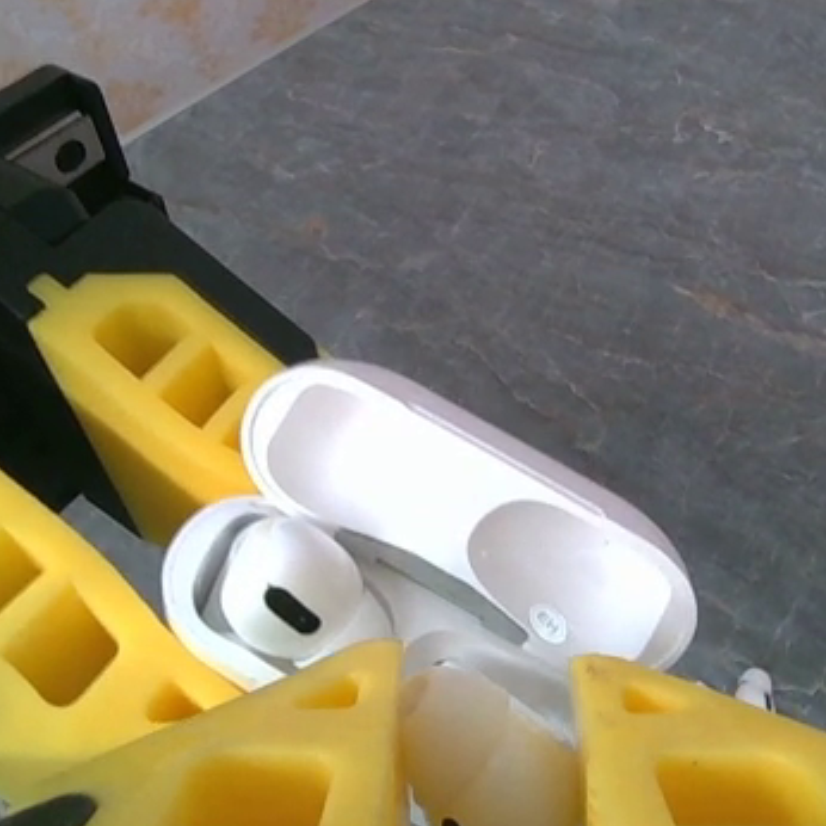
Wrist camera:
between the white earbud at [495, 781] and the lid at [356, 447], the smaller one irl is the white earbud.
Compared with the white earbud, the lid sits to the left in the photo.
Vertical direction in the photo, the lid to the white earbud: down.
